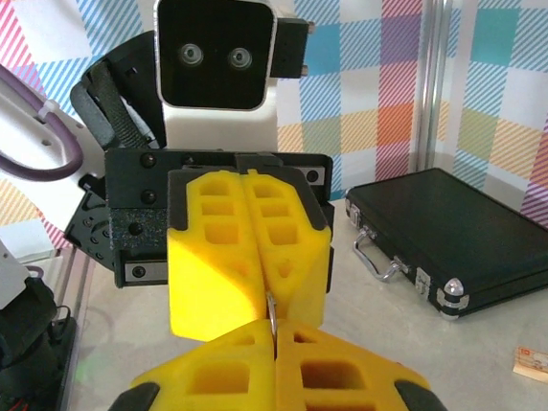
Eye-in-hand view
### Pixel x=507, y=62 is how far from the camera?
0.631m

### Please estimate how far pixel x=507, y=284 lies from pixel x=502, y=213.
0.143m

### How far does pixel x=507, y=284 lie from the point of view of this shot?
0.481m

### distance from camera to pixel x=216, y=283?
0.099m

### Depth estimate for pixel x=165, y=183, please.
0.153m

